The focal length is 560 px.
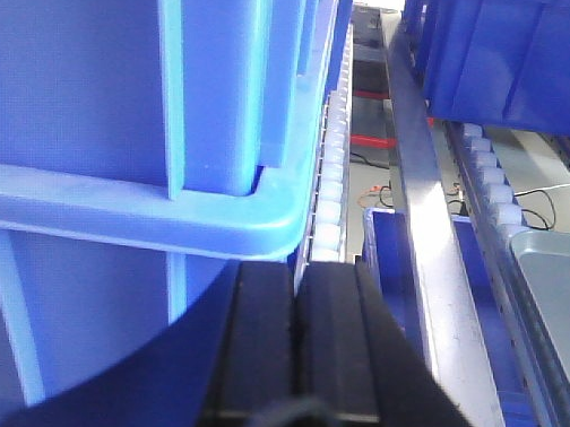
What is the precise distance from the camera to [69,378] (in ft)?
0.930

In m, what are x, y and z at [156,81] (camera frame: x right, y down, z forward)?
(-0.044, -0.045, 0.188)

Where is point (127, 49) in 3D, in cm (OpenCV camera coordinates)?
(-5.2, -5.5, 18.4)

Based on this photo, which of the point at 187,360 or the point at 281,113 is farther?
the point at 281,113

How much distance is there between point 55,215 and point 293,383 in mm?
143

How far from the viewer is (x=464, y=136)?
65.8 centimetres

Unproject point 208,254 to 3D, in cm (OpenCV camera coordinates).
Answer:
(-2.7, 1.5, 20.2)

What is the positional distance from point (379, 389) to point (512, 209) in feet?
1.591

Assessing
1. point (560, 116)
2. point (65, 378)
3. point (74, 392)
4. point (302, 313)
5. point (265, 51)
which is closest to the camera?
point (74, 392)

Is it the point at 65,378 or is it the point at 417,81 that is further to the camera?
the point at 417,81

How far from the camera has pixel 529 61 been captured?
0.615 meters

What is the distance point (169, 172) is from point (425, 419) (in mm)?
145

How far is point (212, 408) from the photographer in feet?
0.236

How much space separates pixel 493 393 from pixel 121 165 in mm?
269

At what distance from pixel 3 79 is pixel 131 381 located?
0.521 ft

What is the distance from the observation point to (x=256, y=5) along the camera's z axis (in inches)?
6.93

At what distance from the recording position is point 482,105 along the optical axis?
65.3 cm

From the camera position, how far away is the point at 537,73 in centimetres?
62.4

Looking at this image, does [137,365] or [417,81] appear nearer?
[137,365]

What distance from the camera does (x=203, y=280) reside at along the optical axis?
8.81 inches

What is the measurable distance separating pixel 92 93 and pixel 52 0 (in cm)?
3.2

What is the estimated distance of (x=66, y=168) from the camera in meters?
0.211

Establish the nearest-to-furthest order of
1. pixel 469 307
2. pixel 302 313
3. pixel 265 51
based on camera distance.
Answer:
1. pixel 302 313
2. pixel 265 51
3. pixel 469 307
